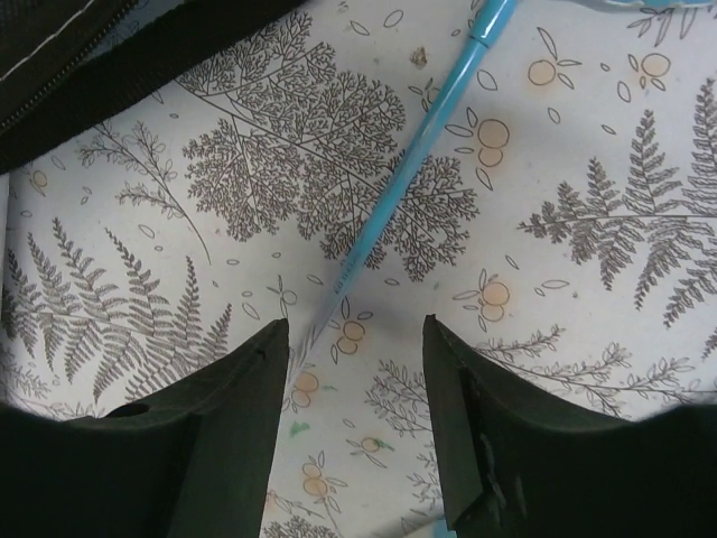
(1) How far away from the viewer does the point at [142, 27] sit?
Options: 94 mm | 54 mm | 31 mm | 164 mm
Solution: 164 mm
(2) depth from camera for the point at [503, 450]
Options: 66 mm | 94 mm | 46 mm | 134 mm
Solution: 66 mm
(3) How far is the point at [52, 302] from where the picture was taken?
Options: 404 mm | 225 mm | 724 mm
Solution: 225 mm
(4) I'd like to know which is nearer the camera: the point at [612, 294] or the point at [138, 371].
Options: the point at [612, 294] | the point at [138, 371]
Solution: the point at [612, 294]
(5) Say the depth of the point at [242, 176].
Options: 85 mm | 181 mm | 386 mm | 40 mm
Solution: 181 mm
(6) Camera distance of the point at [494, 290]?
Options: 95 mm | 171 mm
Solution: 171 mm
